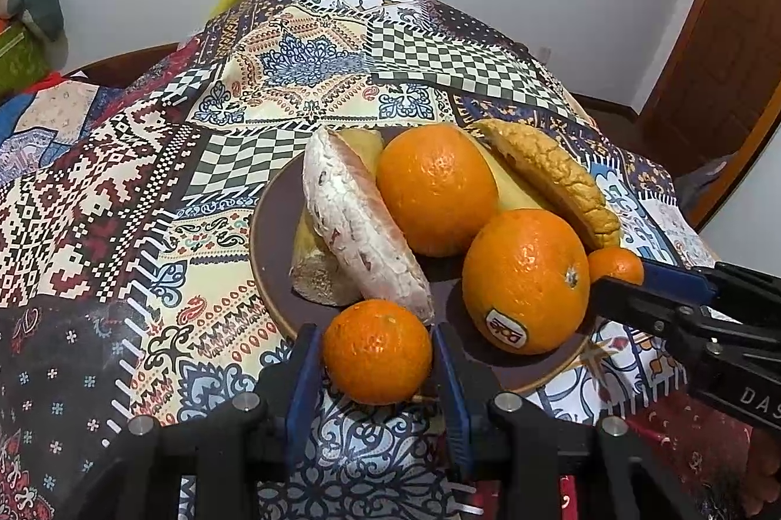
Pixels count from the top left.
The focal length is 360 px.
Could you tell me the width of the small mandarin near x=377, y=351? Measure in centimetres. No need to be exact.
The small mandarin near x=377, y=351: about 4 cm.
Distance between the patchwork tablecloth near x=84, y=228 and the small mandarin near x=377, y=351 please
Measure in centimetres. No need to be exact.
Roughly 18 cm in a straight line.
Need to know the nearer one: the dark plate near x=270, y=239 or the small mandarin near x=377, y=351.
Looks like the small mandarin.
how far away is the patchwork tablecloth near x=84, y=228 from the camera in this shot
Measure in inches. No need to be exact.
Somewhere near 6 in.
